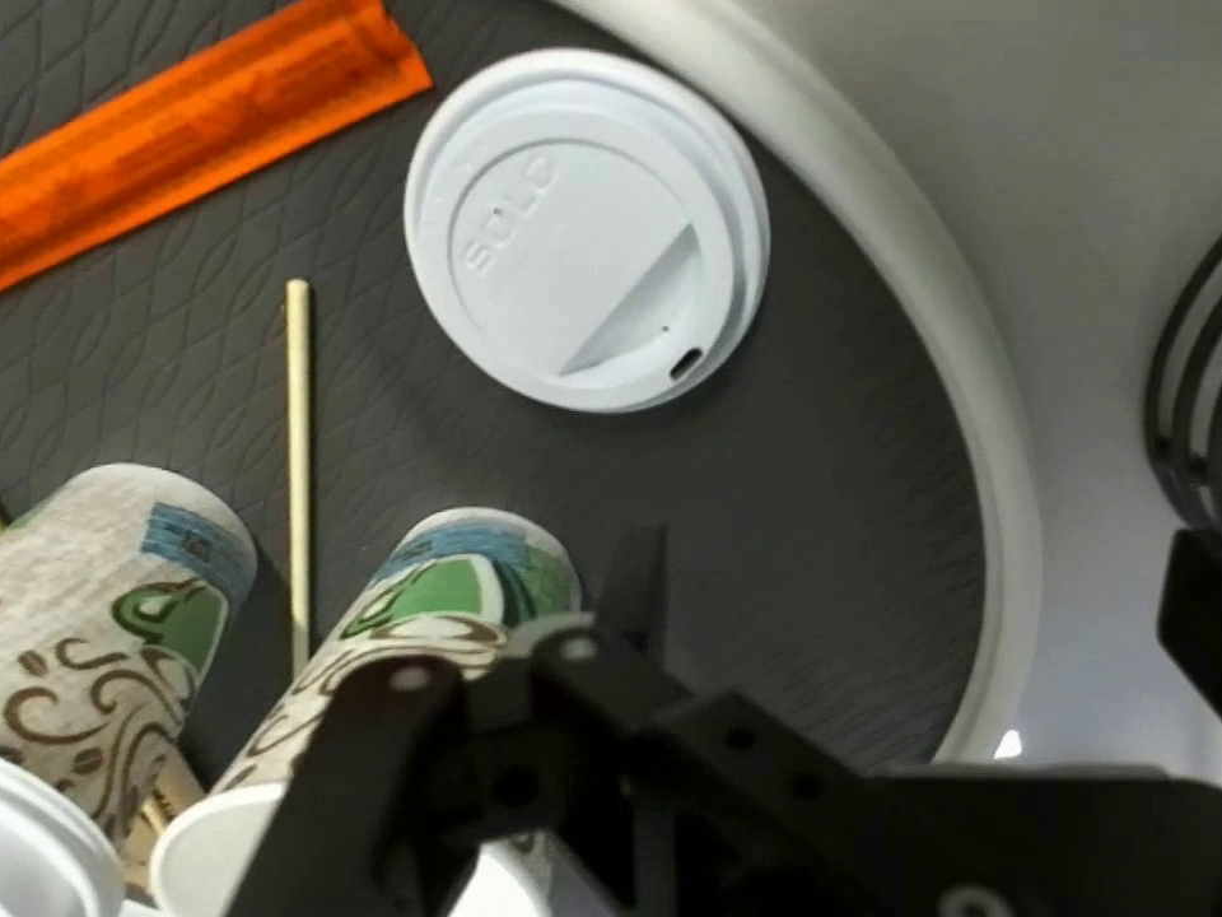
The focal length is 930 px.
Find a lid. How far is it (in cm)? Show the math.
Pixel: (587, 224)
Edge pixels: (406, 188), (766, 273)
Apparent size = √((766 − 406)² + (273 − 188)²) = 370 px
Real size ≈ 9.0 cm
Depth = focal length × real size ÷ apparent size = 930 × 9.0 ÷ 370 = 22.6 cm
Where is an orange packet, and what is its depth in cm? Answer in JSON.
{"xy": [321, 65], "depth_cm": 22.0}
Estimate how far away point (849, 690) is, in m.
0.33
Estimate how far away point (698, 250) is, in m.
0.23
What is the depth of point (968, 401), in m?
0.25
